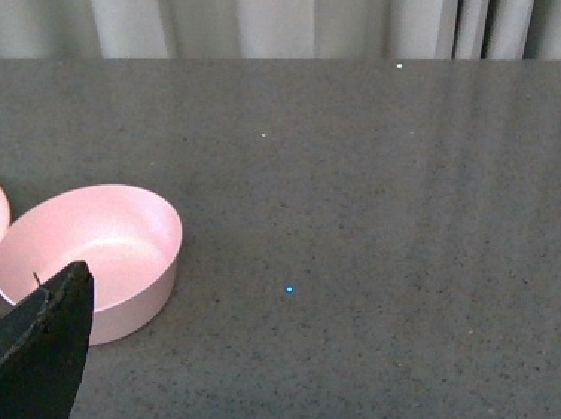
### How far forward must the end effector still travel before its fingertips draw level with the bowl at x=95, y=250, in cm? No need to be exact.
26

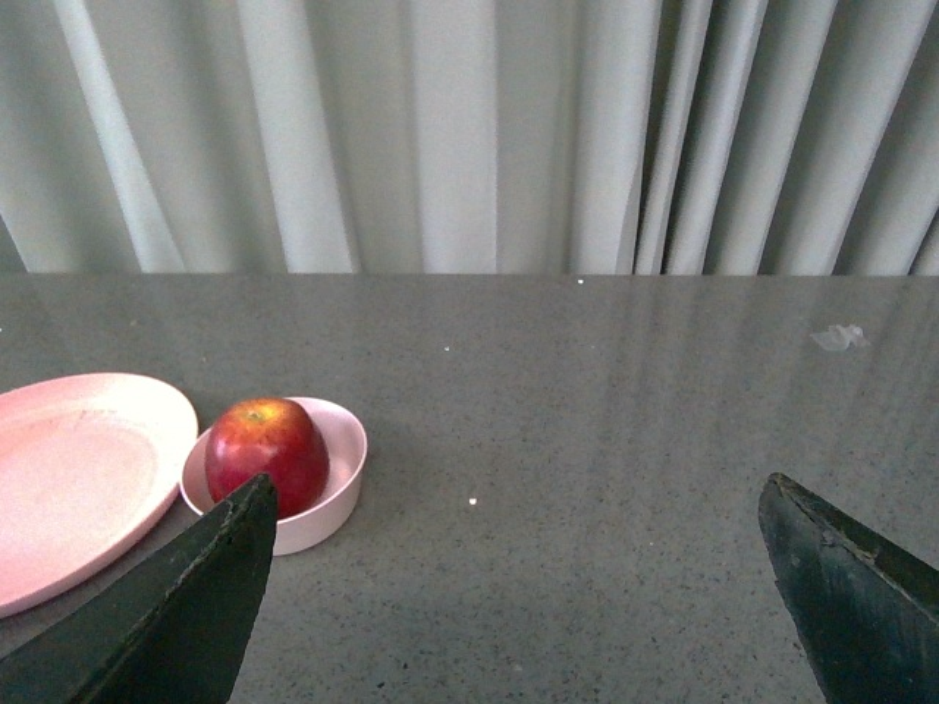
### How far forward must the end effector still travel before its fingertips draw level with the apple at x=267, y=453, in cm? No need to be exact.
20

